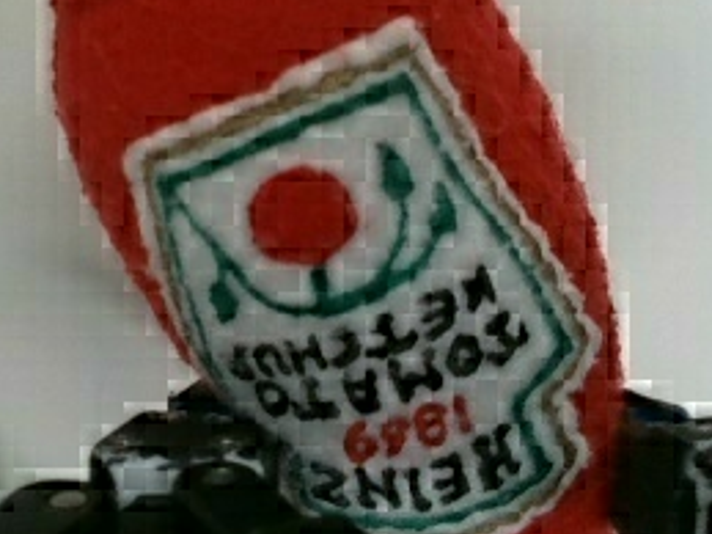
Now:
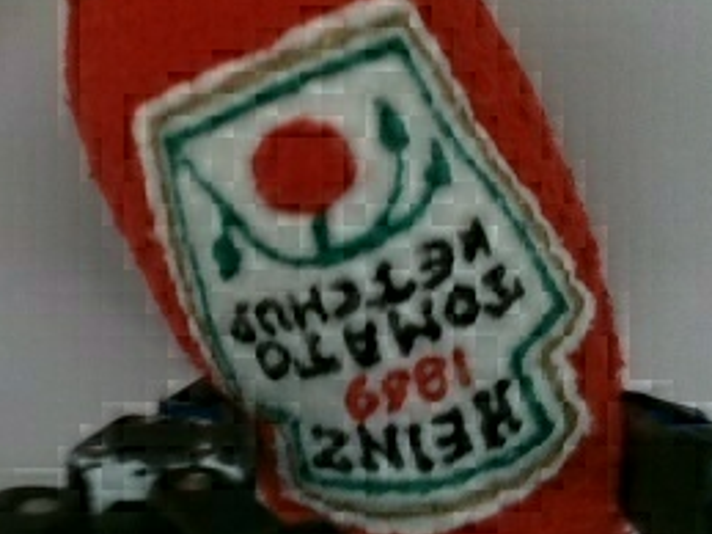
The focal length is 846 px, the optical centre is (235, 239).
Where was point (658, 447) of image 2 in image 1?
on the gripper
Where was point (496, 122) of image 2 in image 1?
moved
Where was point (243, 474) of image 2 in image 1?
on the gripper
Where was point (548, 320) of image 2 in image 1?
moved
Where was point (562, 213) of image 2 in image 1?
moved
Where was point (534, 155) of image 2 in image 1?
moved
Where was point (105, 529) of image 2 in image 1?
on the gripper
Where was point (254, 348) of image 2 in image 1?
moved
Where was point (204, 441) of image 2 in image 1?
on the gripper
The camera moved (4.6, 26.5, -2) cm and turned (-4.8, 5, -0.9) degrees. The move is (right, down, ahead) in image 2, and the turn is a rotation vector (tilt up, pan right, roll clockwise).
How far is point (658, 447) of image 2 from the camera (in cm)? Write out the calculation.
In image 1: it moves with the camera, so can't triangulate
Depth ≈ 13.2 cm
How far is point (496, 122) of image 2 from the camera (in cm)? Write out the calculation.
In image 1: it moved, so can't triangulate
Depth ≈ 13.4 cm
